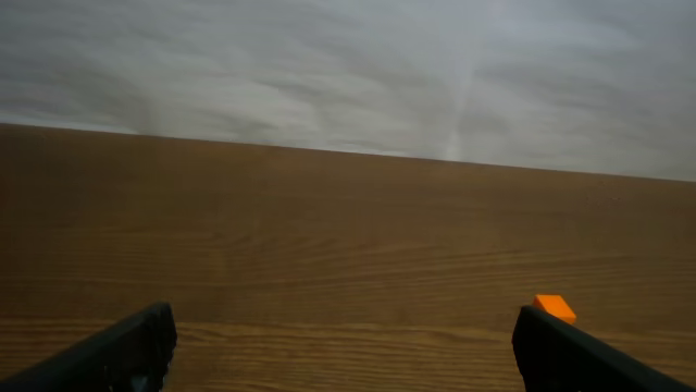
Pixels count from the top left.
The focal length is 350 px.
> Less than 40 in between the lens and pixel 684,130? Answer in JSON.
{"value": true}
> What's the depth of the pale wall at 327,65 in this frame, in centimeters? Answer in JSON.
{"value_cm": 57.6}
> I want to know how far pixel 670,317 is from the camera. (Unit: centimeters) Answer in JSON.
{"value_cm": 36.4}
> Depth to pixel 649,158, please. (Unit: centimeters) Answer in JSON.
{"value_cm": 69.0}
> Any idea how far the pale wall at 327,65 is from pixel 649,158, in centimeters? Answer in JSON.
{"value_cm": 65.7}
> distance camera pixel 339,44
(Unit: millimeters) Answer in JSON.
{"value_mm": 560}
